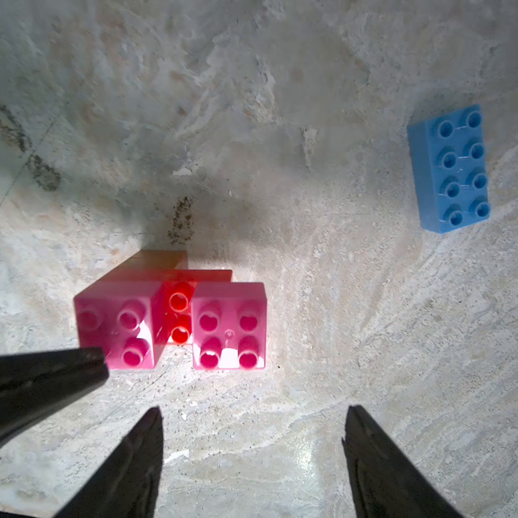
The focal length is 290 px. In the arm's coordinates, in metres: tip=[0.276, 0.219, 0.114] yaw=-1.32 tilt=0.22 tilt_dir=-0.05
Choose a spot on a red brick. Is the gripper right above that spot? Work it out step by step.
Red brick: pixel (179, 314)
Going straight down, the gripper lands at: (247, 367)
Gap right in the picture: about -0.031 m
Gap up in the picture: about 0.014 m
Picture right, in the arm's axes = (cos(yaw), sin(yaw)) = (cos(-1.32), sin(-1.32)) = (0.248, -0.969)
Picture up, in the arm's axes = (-sin(yaw), cos(yaw)) = (0.969, 0.248)
Move = gap right * picture right + gap up * picture up = -0.031 * (0.248, -0.969) + 0.014 * (0.969, 0.248) = (0.006, 0.034) m
Target = tip + move = (0.276, 0.219) + (0.006, 0.034) = (0.282, 0.253) m
Distance to move = sqrt(0.006^2 + 0.034^2) = 0.035 m
Lined up (within 0.02 m)? 0.035 >= 0.02, so no
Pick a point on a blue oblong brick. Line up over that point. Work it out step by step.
Blue oblong brick: pixel (449, 167)
Going straight down, the gripper lands at: (247, 367)
Gap right in the picture: about 0.116 m
Gap up in the picture: about 0.077 m
Picture right, in the arm's axes = (cos(yaw), sin(yaw)) = (cos(-1.32), sin(-1.32)) = (0.248, -0.969)
Picture up, in the arm's axes = (-sin(yaw), cos(yaw)) = (0.969, 0.248)
Move = gap right * picture right + gap up * picture up = 0.116 * (0.248, -0.969) + 0.077 * (0.969, 0.248) = (0.103, -0.093) m
Target = tip + move = (0.276, 0.219) + (0.103, -0.093) = (0.379, 0.126) m
Distance to move = sqrt(0.103^2 + (-0.093)^2) = 0.139 m
Lined up to begin with (within 0.02 m)? 0.139 >= 0.02, so no
